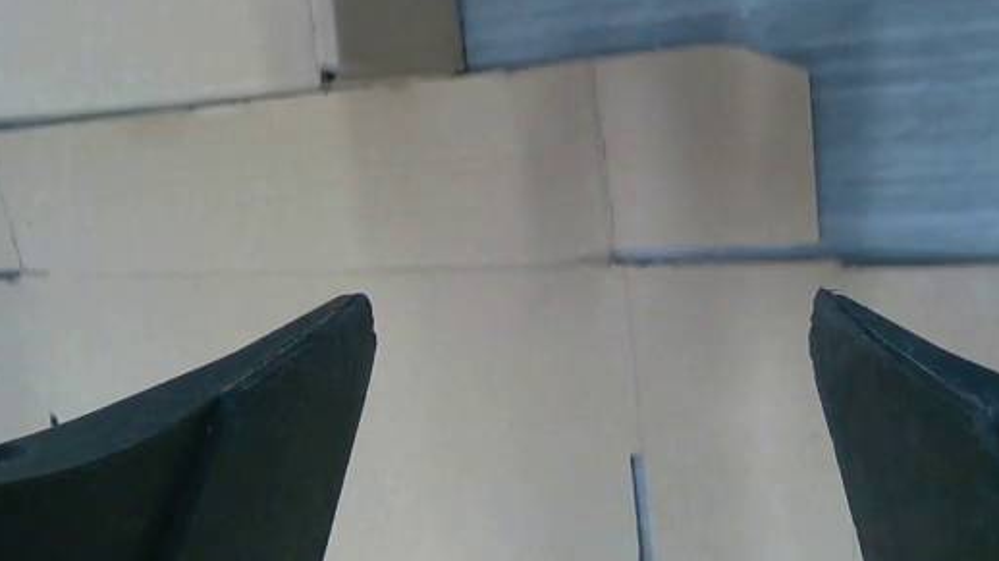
Q1. Am I, at my fingertips, closer than 200mm to the cardboard at pixel column 706, row 128?
A1. Yes

